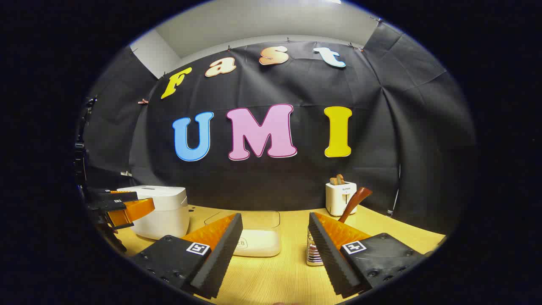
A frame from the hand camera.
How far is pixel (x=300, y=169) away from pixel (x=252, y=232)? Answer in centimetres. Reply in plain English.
~49.7 centimetres
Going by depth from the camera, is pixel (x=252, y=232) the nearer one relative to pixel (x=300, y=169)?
yes
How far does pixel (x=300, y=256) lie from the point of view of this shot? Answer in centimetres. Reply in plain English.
About 24.6 centimetres.
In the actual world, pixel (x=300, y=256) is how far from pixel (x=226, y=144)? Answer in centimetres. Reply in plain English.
Roughly 66.0 centimetres.
